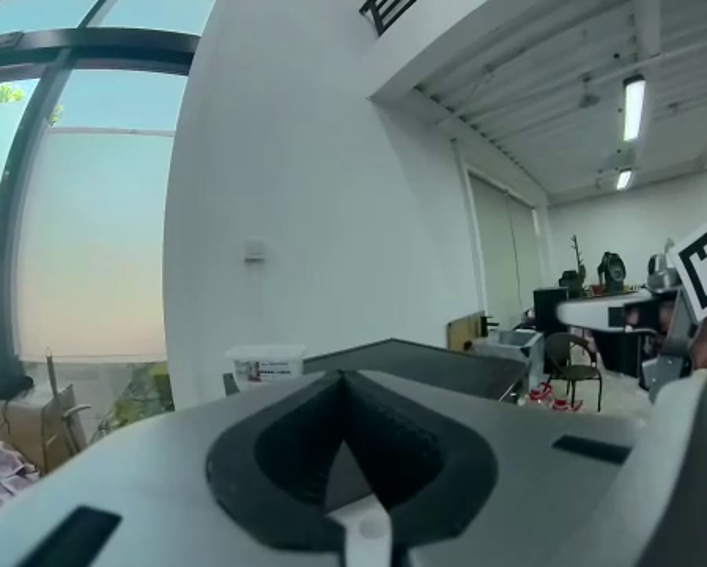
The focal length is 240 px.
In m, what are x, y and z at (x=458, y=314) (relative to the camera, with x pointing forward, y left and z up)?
(1.930, -0.882, -0.269)

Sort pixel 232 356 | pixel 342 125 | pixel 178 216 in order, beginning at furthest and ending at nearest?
pixel 342 125
pixel 178 216
pixel 232 356

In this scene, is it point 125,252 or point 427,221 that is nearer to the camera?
point 125,252

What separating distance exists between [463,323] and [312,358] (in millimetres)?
1616

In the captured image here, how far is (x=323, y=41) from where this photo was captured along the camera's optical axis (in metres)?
1.21

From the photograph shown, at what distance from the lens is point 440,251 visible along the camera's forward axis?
1.81 meters

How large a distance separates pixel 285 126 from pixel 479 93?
6.247 feet

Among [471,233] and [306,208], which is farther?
[471,233]

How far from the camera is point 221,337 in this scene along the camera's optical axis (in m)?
0.90

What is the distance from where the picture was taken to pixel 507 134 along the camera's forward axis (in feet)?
7.49

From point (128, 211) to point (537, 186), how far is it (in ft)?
18.62

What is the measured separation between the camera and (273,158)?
103.3 centimetres

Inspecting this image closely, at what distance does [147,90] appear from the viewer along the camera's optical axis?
2.850ft

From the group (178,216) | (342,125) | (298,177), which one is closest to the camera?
(178,216)

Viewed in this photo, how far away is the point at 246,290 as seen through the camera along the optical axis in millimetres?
970

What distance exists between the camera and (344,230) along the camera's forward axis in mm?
1272

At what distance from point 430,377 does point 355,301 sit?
0.79 metres

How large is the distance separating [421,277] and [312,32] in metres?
2.00

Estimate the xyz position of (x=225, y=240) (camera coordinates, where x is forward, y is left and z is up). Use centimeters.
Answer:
(91.6, 54.2, 17.6)

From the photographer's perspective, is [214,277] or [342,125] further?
[342,125]

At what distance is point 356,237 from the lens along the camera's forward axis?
132.3 cm

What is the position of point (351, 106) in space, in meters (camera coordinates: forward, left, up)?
(1.341, -0.005, 1.190)

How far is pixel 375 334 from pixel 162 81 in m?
2.12
